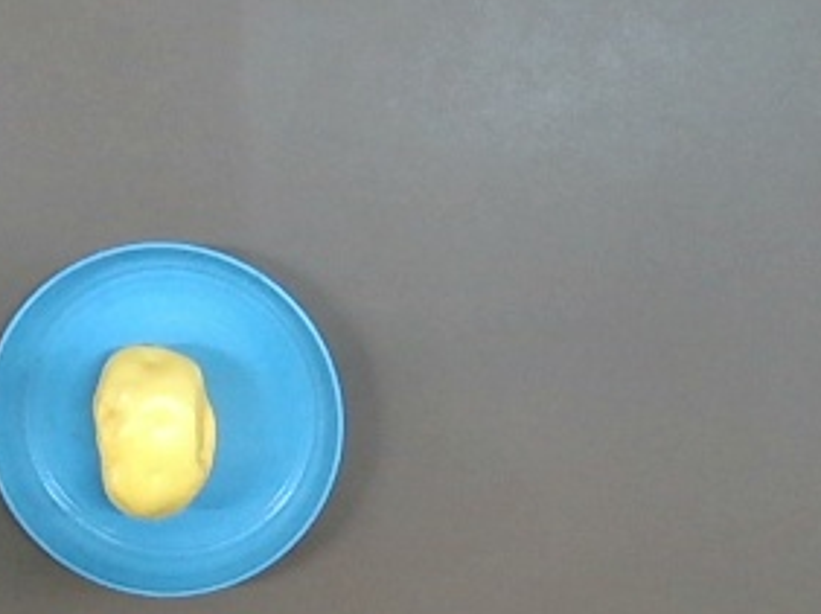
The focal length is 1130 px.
estimated width of the potato near x=155, y=432:
6.1 centimetres.
the potato near x=155, y=432 maximum length:
9.3 centimetres.
